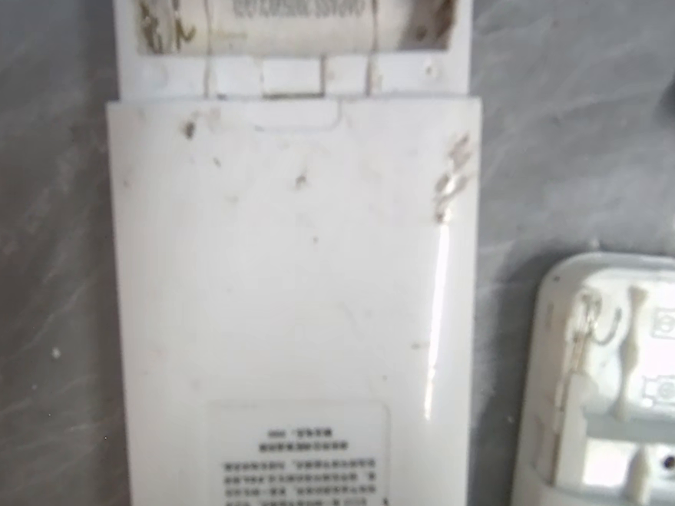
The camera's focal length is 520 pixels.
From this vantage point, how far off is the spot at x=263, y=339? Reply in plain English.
About 78 millimetres from the camera.
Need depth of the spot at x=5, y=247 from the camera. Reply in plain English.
Around 97 millimetres.
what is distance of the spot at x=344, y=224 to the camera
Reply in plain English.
78 millimetres from the camera.
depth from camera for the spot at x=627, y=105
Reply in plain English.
Maybe 93 millimetres.
